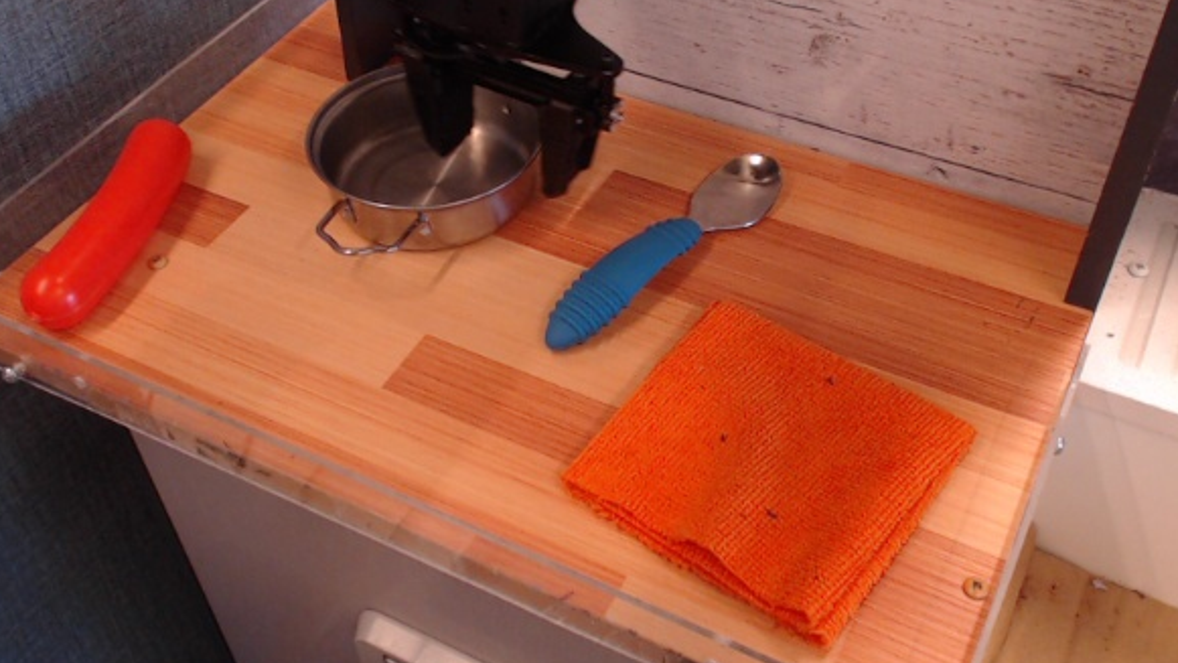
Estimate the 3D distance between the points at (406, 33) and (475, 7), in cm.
5.2
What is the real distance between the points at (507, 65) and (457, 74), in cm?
2.3
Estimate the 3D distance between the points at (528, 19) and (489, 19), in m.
0.014
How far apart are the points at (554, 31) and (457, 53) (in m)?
0.044
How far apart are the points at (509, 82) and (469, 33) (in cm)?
2.6
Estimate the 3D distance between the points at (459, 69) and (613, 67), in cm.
7.2
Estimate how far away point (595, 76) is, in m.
0.454
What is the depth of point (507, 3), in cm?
44.5
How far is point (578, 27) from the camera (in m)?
0.471
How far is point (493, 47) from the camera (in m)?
0.461
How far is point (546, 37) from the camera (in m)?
0.466
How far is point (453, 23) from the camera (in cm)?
47.1
